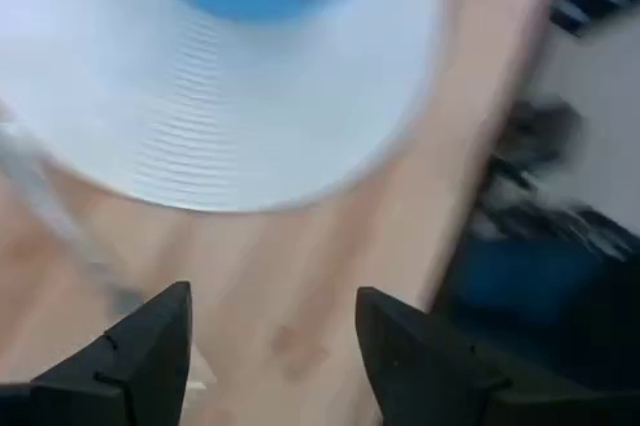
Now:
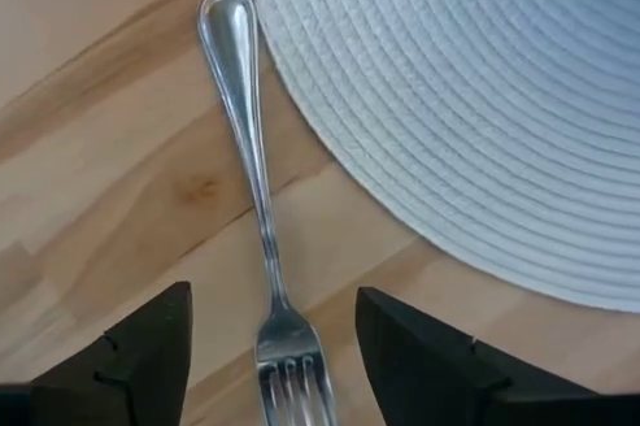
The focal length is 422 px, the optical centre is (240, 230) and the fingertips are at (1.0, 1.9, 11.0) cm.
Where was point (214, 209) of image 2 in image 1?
[37, 256]
